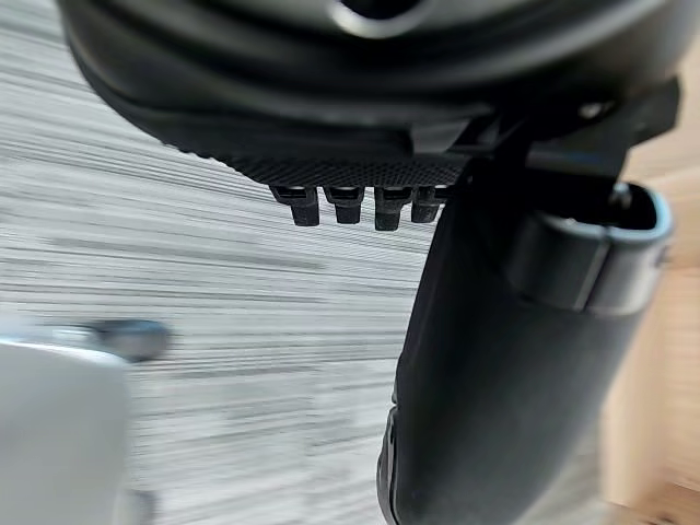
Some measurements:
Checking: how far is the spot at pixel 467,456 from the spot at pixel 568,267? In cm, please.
approx. 4.0 centimeters
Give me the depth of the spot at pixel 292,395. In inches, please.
approx. 24.8 inches
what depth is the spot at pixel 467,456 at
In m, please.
approx. 0.062 meters
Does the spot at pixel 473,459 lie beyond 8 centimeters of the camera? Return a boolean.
false
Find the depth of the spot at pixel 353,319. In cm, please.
approx. 70.7 centimeters
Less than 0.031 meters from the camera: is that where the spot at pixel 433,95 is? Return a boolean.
false
